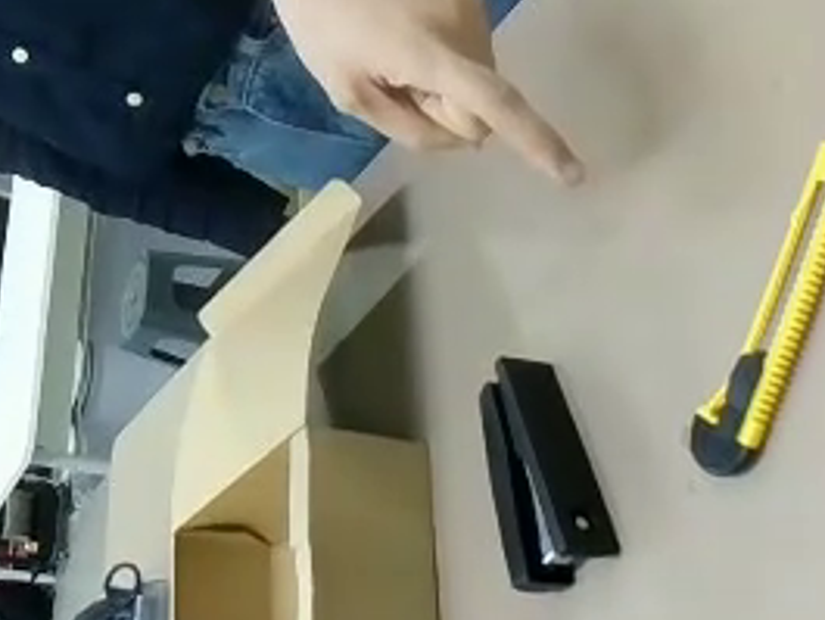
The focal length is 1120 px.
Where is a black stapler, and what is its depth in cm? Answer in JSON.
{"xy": [555, 521], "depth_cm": 51.6}
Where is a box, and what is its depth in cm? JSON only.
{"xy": [340, 584], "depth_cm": 63.3}
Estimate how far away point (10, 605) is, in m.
5.474
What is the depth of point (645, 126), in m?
0.535
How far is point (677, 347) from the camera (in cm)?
49.4
